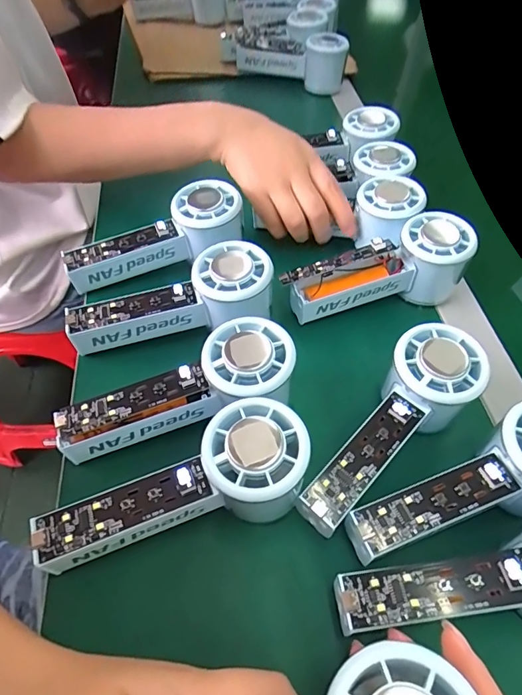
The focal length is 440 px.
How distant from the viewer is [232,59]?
0.66 meters

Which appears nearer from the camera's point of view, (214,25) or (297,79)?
(297,79)

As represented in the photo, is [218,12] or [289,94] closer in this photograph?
[289,94]

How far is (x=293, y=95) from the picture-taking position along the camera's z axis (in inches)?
26.77

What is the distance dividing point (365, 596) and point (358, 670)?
56 millimetres

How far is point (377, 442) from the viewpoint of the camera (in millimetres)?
265

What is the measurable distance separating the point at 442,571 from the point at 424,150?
51.73 inches

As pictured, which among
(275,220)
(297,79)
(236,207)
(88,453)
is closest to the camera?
(88,453)

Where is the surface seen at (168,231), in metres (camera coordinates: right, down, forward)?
(-0.077, -0.097, 0.366)

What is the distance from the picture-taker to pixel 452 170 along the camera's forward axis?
1313 mm

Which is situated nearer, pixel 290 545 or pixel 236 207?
pixel 290 545

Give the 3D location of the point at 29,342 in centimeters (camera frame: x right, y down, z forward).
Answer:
(-38.3, -0.8, 72.8)

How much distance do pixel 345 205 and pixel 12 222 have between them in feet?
1.46

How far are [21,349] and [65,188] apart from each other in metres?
0.32

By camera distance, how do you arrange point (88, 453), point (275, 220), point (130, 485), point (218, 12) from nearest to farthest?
point (130, 485) < point (88, 453) < point (275, 220) < point (218, 12)

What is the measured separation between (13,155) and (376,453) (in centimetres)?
36.8

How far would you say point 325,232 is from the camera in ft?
1.31

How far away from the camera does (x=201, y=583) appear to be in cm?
25.8

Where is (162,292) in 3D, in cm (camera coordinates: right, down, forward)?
(-7.3, -4.1, 32.8)

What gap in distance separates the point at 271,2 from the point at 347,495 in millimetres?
846

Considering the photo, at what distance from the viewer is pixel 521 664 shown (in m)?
0.23

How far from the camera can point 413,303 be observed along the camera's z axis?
0.39 metres

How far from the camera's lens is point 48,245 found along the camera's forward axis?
567 millimetres
